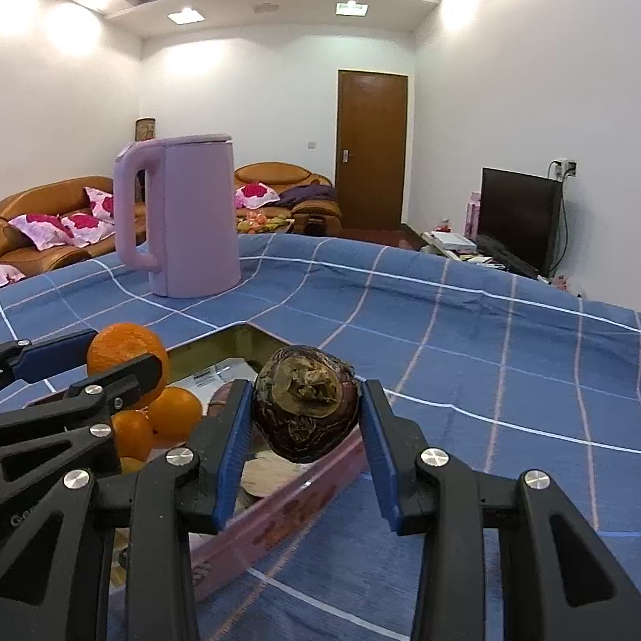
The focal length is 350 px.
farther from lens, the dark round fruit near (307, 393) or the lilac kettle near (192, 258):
lilac kettle
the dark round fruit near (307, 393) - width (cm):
3.6
